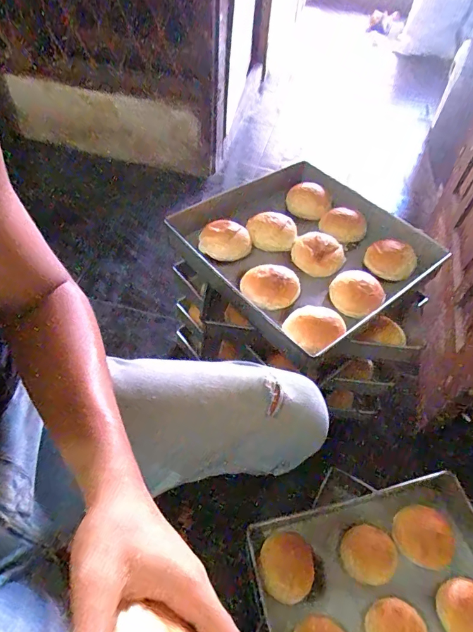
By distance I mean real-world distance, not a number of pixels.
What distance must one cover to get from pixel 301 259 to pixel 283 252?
0.131ft

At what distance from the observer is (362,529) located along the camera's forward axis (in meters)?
0.70

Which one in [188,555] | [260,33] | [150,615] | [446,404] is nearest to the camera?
[150,615]

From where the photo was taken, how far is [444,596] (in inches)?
26.48

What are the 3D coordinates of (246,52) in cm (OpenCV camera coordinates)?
(5.0, -135.2, 203.1)

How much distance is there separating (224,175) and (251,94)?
27.82 inches

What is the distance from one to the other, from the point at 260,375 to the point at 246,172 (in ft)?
4.79

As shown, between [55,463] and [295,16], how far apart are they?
8.495 feet

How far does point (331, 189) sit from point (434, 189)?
2.864 feet

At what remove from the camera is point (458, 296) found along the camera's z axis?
995 mm

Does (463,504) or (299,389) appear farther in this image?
(463,504)

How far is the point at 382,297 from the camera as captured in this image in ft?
2.42

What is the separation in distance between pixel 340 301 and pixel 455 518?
1.625 ft

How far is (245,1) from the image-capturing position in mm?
2145

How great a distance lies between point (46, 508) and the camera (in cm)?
42.7

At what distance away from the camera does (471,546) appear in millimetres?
759

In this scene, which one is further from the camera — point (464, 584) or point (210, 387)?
point (464, 584)

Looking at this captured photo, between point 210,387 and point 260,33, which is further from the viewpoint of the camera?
point 260,33

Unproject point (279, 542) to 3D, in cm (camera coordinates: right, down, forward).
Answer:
(7.5, 39.8, 69.7)

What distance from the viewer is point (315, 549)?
70.7 cm

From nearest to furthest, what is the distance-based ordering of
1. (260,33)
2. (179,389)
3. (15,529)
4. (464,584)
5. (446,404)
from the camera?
1. (15,529)
2. (179,389)
3. (464,584)
4. (446,404)
5. (260,33)

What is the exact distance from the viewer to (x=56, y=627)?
1.217ft

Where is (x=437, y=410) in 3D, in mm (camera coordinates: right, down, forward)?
(465, 218, 913)
